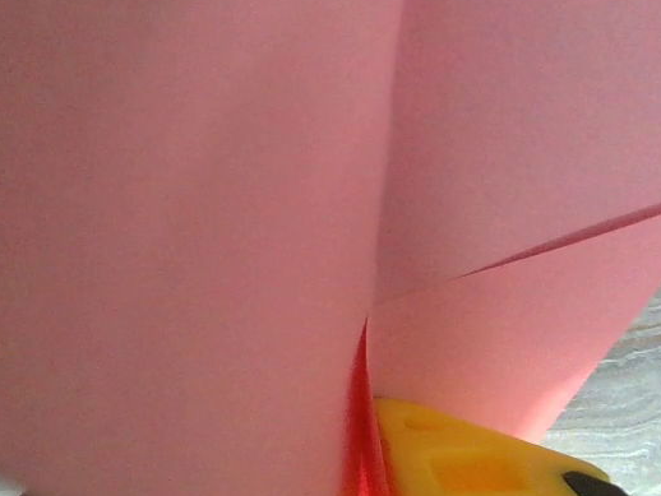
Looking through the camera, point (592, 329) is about 9.0 cm away.
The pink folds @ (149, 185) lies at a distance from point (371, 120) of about 3.2 cm.
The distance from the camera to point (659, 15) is 6.6 cm.
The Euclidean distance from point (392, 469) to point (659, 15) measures 6.9 cm.
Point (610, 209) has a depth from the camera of 8.0 cm.
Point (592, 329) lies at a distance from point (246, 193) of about 6.5 cm.
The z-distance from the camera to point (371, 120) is 7.0 cm.
